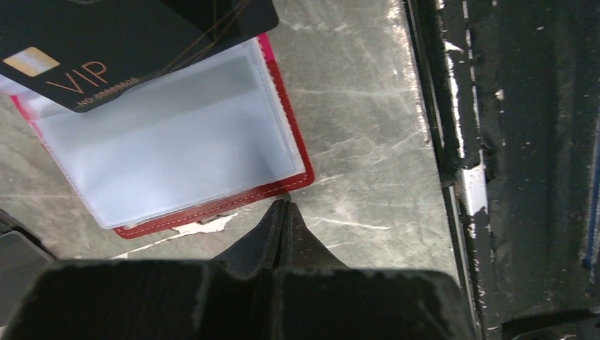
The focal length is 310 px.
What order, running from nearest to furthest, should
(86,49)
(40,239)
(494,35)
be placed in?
(86,49) < (494,35) < (40,239)

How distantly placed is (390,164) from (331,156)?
2.9 cm

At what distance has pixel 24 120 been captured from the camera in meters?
0.13

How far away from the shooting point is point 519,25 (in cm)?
11.6

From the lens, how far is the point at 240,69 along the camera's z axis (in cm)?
11.4

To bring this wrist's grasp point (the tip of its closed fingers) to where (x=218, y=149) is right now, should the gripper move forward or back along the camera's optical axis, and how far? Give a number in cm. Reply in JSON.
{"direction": "back", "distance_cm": 2.3}

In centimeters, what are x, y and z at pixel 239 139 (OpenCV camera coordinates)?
(-2.4, -1.3, 12.5)

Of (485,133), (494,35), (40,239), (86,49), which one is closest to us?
(86,49)

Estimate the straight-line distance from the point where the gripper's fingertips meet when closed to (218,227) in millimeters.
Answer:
38

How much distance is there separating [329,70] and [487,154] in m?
0.09

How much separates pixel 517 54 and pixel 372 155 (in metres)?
0.07

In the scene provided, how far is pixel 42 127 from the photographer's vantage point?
0.393ft

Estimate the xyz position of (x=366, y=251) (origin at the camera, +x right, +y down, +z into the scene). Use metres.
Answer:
(0.038, 0.045, 0.171)

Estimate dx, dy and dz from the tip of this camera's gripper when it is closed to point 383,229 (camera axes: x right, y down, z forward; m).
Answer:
(0.051, 0.013, 0.014)

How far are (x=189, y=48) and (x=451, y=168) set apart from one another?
12.6 cm

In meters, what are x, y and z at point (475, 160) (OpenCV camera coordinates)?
(0.084, -0.005, 0.144)

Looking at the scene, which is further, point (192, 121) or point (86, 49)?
point (192, 121)

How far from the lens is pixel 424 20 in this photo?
0.12 meters

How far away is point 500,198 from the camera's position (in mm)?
155

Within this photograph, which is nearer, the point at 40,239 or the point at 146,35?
the point at 146,35

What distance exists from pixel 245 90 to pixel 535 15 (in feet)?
0.37

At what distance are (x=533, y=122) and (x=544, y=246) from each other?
8.1 centimetres

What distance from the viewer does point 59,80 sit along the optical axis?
101 mm

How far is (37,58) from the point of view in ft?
0.30

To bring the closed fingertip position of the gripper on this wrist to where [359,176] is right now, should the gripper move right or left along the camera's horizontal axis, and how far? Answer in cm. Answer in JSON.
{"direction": "right", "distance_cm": 3.5}

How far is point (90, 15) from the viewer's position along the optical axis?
3.31 inches

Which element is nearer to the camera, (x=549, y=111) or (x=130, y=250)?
(x=549, y=111)
